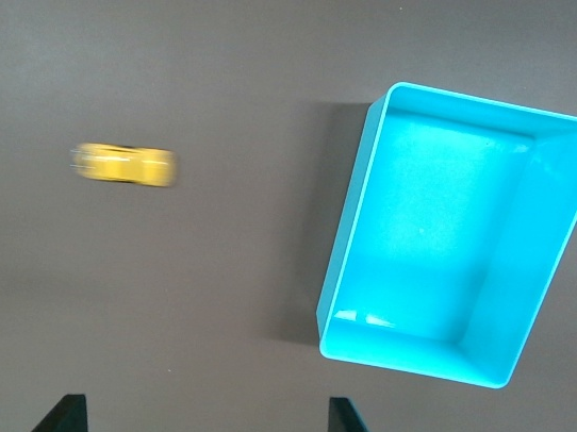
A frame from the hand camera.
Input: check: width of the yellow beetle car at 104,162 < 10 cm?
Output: Yes.
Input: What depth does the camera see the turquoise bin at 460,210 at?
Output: 54.9 cm.
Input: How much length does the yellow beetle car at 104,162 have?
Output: 13.7 cm.
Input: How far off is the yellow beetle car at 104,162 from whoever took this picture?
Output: 54.7 cm.
